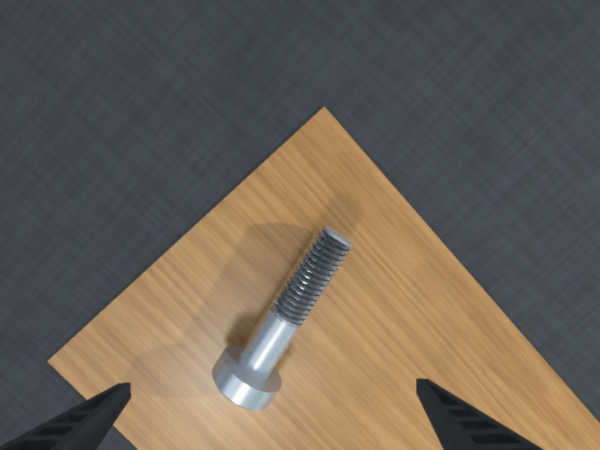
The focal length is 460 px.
Please tell me the depth of the bolt at column 279, row 326 as seen from the camera. Answer in centimetres.
It's about 24.4 cm away.

How far away from the viewer does point column 296, row 442 sit, in centimetres?
Close to 28.8 cm.

How far off is point column 397, row 49 from whoever took this picture, in centimetres?
Roughly 24.6 cm from the viewpoint.

